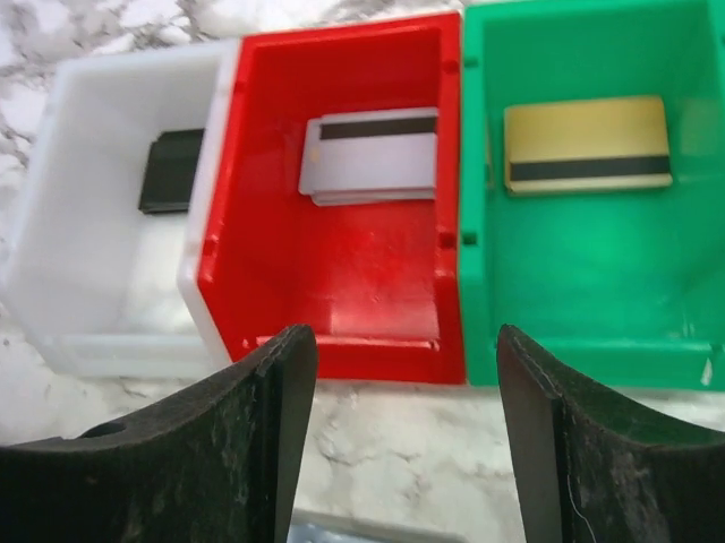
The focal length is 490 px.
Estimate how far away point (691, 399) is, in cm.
24.2
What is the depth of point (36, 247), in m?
0.264
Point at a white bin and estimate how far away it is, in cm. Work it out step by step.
Location: (90, 279)
Opposite edges: (109, 375), (120, 55)
Size in pixels = sqrt((120 - 109)^2 + (375 - 55)^2) = 320 px
Actual size ≈ 18.3 cm
Distance = focal length * actual size / size in pixels = 490 * 18.3 / 320 = 28.0 cm
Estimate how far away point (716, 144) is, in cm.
21.5
